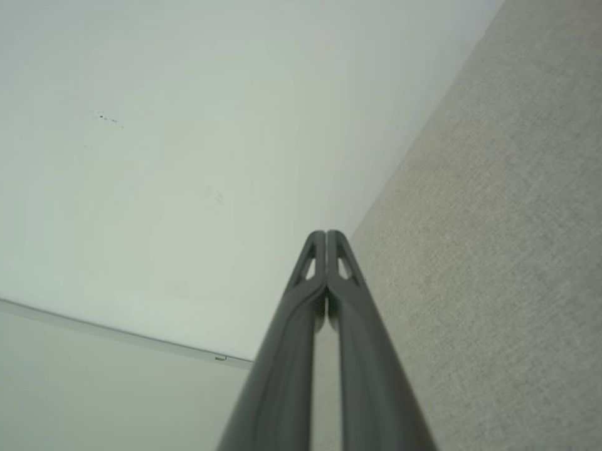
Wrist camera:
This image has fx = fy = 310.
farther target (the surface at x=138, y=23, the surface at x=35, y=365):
The surface at x=35, y=365
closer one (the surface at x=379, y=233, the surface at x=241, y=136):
The surface at x=379, y=233
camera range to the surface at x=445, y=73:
52.7 cm
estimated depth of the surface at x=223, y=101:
59.6 cm
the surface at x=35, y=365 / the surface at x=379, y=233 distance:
99.8 cm
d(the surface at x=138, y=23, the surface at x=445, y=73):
54.3 cm
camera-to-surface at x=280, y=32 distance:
52.0 cm
